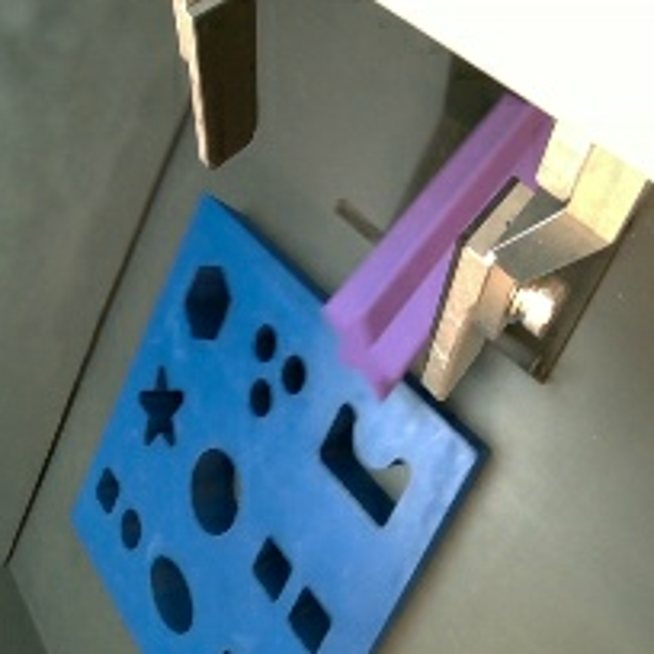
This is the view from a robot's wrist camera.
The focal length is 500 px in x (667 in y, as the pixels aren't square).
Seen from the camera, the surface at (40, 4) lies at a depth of 38.1 centimetres.
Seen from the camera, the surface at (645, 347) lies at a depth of 27.4 centimetres.
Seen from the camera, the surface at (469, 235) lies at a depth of 11.0 centimetres.
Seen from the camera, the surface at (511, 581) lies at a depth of 29.2 centimetres.
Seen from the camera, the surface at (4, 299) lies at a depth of 42.9 centimetres.
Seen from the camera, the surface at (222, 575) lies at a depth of 32.0 centimetres.
